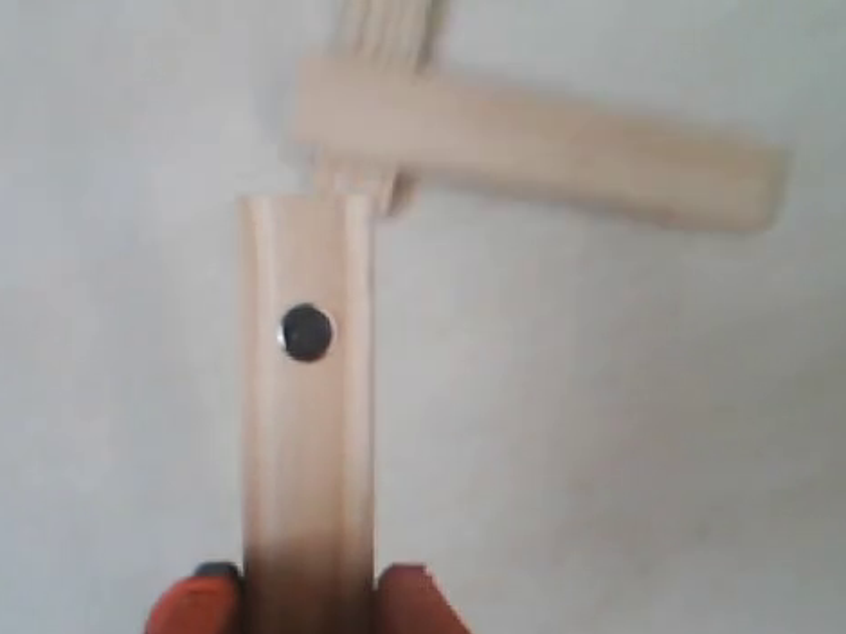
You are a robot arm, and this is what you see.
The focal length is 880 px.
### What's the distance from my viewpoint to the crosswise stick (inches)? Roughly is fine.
That's 7 inches.

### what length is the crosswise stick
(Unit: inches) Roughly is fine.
I make the crosswise stick about 4 inches.

